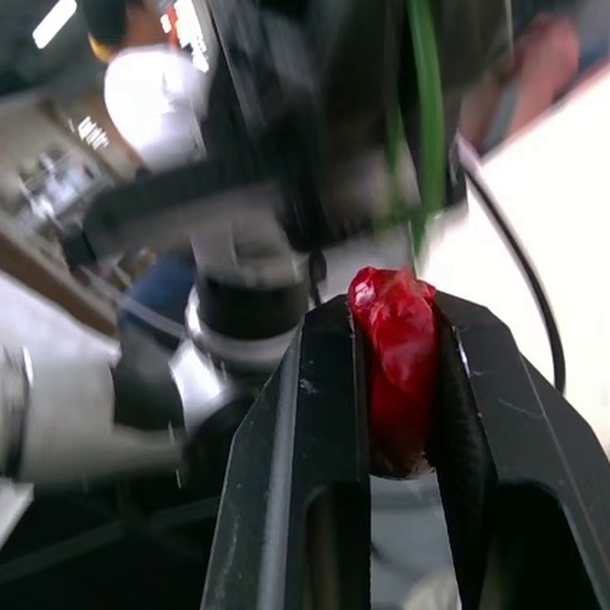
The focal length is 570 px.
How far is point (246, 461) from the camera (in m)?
0.062
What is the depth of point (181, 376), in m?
0.305
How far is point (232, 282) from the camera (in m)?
0.252
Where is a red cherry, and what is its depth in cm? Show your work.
Position in the image: (393, 330)
Opposite edges: (390, 269), (403, 476)
Apparent span = √((403 - 390)² + (476 - 269)²) = 207 px
Real span ≈ 2.9 cm
Distance from the camera = focal length · real span / apparent span = 570 · 2.9 / 207 = 8.0 cm
